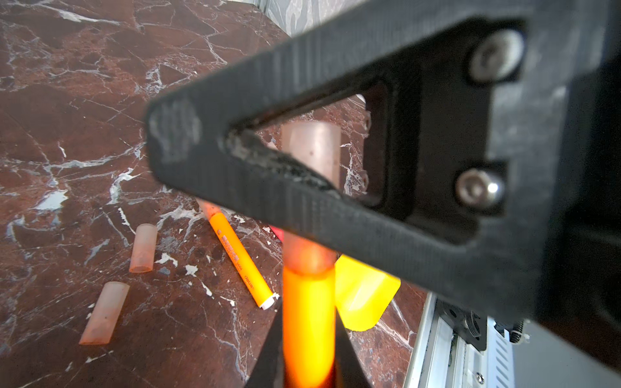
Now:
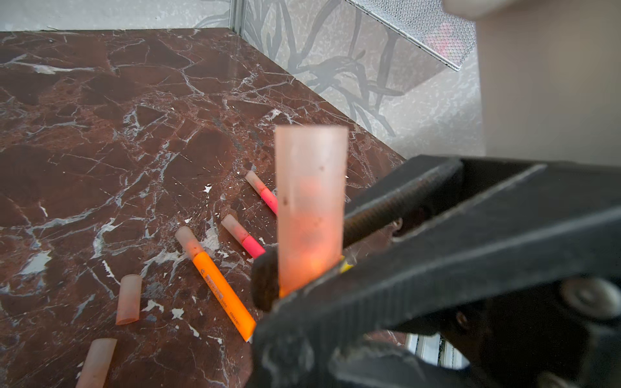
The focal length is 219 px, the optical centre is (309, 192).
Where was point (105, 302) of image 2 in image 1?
[120, 249]
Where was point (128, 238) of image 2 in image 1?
[145, 190]
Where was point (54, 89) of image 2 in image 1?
[79, 36]
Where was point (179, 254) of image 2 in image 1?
[196, 213]
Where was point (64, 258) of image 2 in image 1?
[81, 199]
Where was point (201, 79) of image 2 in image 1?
[225, 48]
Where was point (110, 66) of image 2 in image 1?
[135, 22]
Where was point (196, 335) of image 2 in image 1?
[209, 294]
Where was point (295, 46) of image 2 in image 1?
hidden
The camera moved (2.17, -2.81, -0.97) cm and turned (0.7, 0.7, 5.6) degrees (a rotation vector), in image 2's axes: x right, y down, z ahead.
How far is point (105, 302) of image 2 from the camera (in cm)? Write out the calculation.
Same point in image 1: (120, 249)
Lens distortion: small, but non-square pixels can throw off triangulation
Estimated depth ≈ 19.1 cm
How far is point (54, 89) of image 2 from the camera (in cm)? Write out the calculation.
Same point in image 1: (79, 36)
Lens distortion: small, but non-square pixels can throw off triangulation
Estimated depth ≈ 30.1 cm
